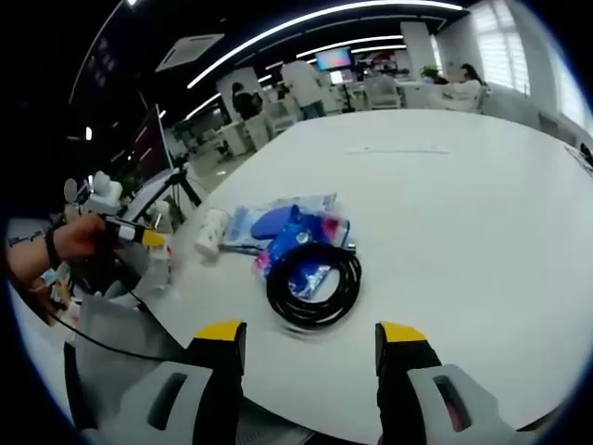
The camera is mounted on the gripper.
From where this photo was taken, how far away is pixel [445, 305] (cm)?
roughly 17 centimetres
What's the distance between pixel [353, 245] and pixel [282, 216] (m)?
roughly 0.15 metres
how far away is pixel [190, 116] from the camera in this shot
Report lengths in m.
roughly 3.92 metres
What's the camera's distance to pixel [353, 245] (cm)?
roughly 26 centimetres
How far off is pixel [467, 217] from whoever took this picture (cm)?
roughly 23 centimetres
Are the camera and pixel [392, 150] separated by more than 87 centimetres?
no
